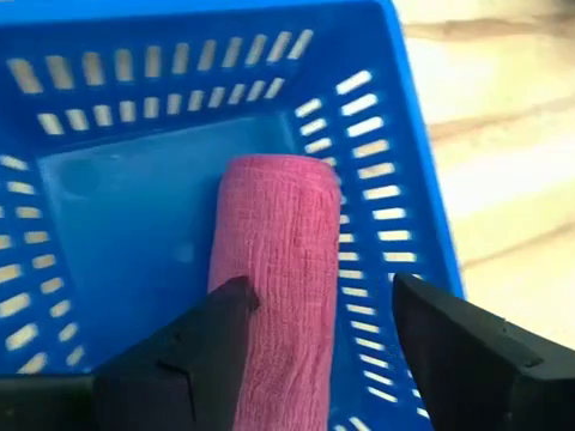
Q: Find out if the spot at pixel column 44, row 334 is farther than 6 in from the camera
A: No
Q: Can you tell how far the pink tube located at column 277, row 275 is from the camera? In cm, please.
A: 11.2 cm
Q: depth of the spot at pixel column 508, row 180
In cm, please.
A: 20.9 cm
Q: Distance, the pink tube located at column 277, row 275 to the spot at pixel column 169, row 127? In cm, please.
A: 6.9 cm
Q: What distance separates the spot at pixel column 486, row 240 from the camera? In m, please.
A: 0.202 m
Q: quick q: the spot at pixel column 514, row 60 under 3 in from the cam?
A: No
